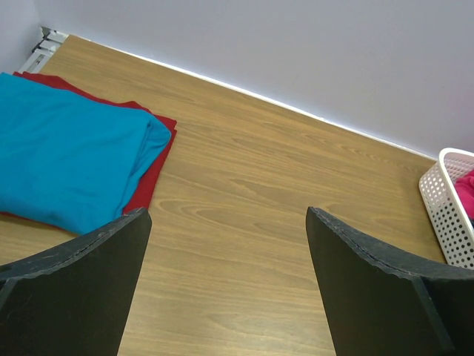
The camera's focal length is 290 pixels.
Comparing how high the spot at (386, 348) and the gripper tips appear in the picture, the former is lower.
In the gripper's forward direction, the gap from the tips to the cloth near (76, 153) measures 20cm.
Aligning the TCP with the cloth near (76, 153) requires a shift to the left.
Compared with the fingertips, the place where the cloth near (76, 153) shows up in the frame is higher.
